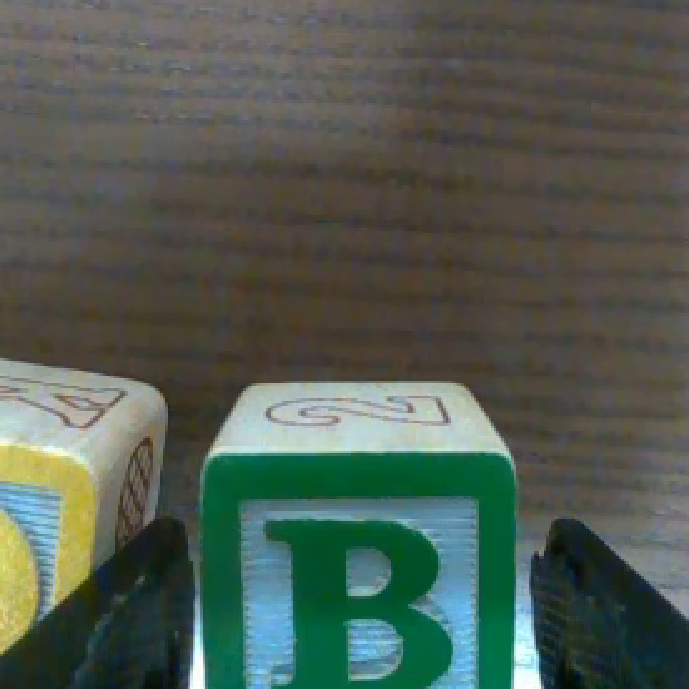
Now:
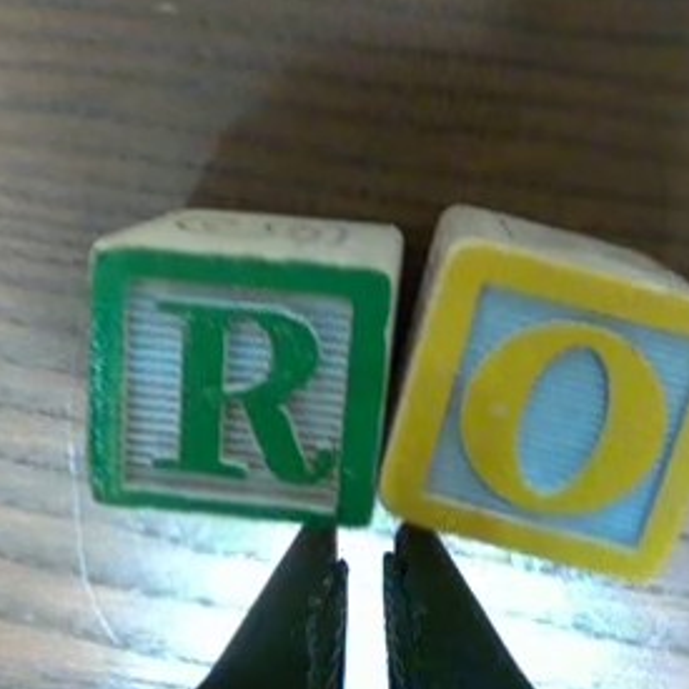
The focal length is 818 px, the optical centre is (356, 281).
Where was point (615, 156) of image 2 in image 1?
[119, 278]
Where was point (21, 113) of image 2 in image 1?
out of view
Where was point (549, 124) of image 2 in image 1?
[53, 250]
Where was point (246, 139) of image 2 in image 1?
out of view
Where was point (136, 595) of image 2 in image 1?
out of view
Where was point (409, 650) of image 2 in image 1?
on the gripper
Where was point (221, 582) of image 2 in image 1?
out of view
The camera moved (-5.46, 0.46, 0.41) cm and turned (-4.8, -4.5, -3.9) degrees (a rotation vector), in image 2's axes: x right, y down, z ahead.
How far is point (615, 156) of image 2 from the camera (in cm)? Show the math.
In image 1: (119, 278)
Lens distortion: small
Corrected for the turn = (119, 278) rotated by (4.8, 4.5, 3.9) degrees = (189, 196)
Disparity in x = 189 - 615 = -426 px
Pixels from centre = 189 - 356 = -167 px
Depth = (focal length * move right - pixels from centre * move ahead) / disparity = (818 * (-5.46) - (-167) * 0.41) / (-426) = (-4466.28 - (-68.47)) / (-426) = -4397.81 / (-426) = 10.3 cm
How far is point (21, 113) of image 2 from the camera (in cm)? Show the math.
In image 1: out of view, so can't triangulate
Depth: about 10.7 cm
